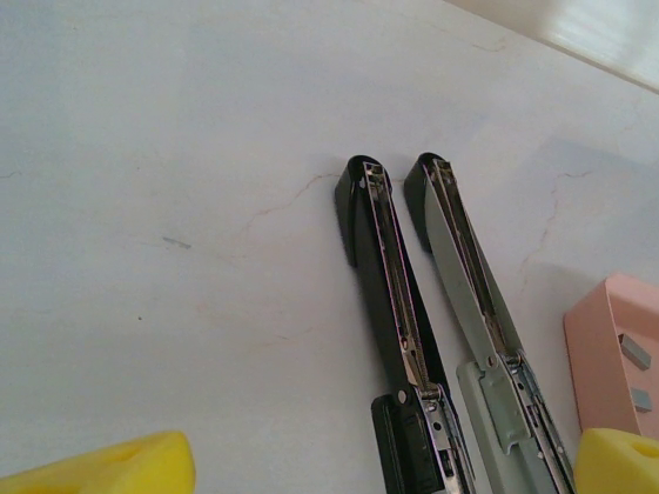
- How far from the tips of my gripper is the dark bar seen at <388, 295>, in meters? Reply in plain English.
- My estimate: 0.138m.
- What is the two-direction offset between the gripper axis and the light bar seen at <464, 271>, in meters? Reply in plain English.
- The sideways and vertical offset from the gripper's axis to the light bar seen at <464, 271> is 0.047m to the right and 0.036m down.
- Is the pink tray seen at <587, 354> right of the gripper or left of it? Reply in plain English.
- Right.
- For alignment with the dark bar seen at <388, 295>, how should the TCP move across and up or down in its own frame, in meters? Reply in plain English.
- The sideways and vertical offset from the gripper's axis to the dark bar seen at <388, 295> is 0.003m to the right and 0.034m down.
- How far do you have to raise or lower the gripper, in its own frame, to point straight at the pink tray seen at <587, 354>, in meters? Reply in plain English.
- The up/down move of the end effector in its own frame that lines it up with the pink tray seen at <587, 354> is 0.092m down.
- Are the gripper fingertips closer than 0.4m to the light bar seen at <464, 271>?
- Yes.
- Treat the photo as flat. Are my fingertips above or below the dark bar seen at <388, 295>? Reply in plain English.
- In the photo, the fingertips are below the dark bar seen at <388, 295>.
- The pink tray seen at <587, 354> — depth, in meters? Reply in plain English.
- The pink tray seen at <587, 354> sits about 0.284m away.
